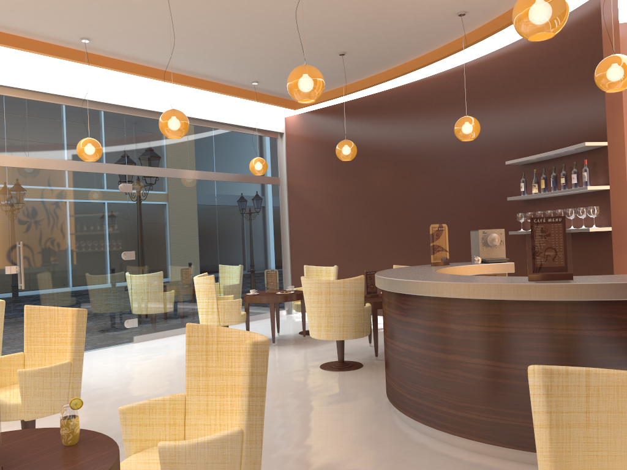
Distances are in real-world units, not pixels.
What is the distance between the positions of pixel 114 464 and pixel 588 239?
5.46m

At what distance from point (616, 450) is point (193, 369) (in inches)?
72.9

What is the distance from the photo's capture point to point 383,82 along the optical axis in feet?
28.3

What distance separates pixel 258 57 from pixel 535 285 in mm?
5636

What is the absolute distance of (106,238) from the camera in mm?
7765

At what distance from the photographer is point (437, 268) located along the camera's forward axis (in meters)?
4.91

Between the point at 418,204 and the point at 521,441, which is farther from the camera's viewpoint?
the point at 418,204

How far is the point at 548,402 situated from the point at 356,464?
83.1 inches

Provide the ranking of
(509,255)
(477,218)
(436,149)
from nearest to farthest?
(509,255) < (477,218) < (436,149)

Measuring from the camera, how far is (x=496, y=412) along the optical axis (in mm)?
3351

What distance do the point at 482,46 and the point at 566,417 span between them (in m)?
6.56

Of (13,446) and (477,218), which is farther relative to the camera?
(477,218)

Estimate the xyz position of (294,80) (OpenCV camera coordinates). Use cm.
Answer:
(-15, -118, 415)

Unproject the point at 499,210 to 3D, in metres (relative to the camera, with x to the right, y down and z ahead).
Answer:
(2.46, -0.32, 7.17)

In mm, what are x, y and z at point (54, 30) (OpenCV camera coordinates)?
(-3039, -2400, 6363)

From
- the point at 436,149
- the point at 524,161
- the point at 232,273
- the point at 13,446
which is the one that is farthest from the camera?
the point at 232,273

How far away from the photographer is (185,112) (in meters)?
8.76

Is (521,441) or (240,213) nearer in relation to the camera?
(521,441)

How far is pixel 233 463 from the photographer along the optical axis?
2122 millimetres

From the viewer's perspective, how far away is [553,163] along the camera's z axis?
20.7 ft

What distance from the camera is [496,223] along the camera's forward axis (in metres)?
7.23

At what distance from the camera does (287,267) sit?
412 inches

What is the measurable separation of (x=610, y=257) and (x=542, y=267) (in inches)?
108
